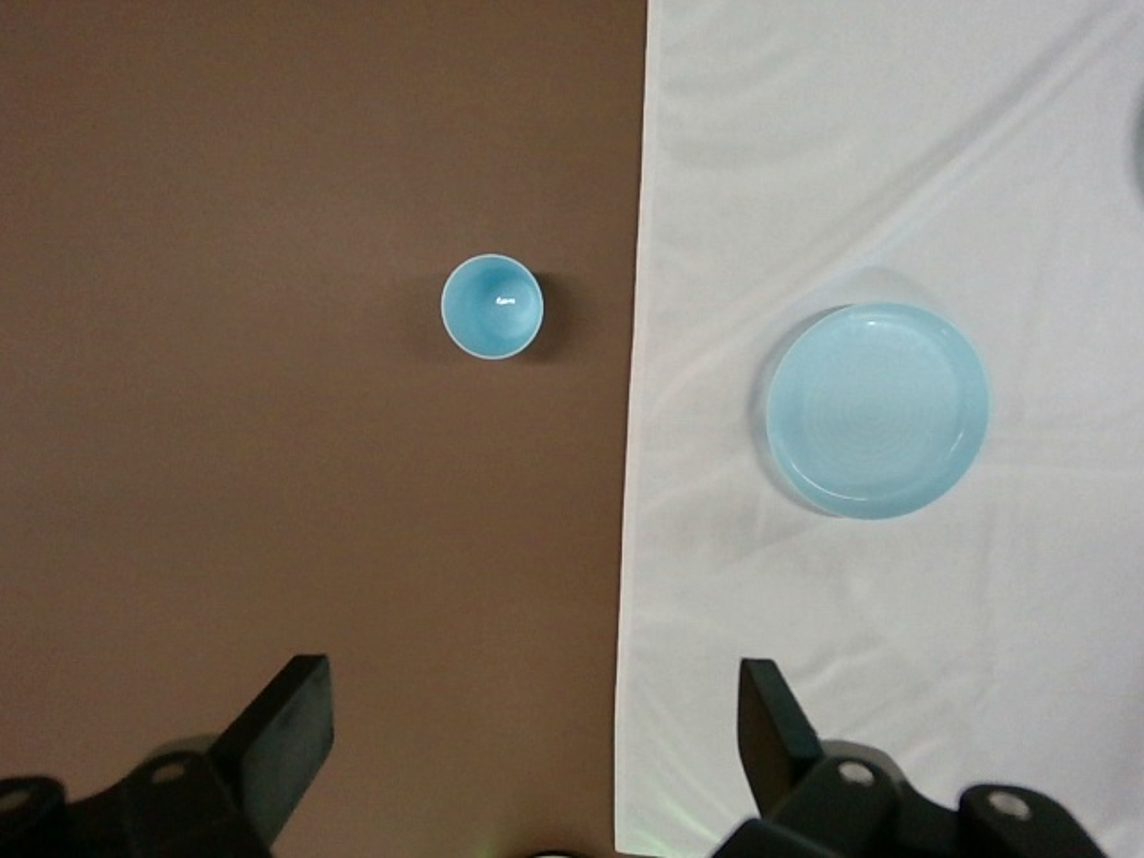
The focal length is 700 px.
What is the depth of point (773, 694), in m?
0.131
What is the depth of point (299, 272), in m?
0.599
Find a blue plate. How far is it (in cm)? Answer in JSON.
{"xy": [874, 408], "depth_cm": 59.1}
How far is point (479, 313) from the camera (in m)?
0.573
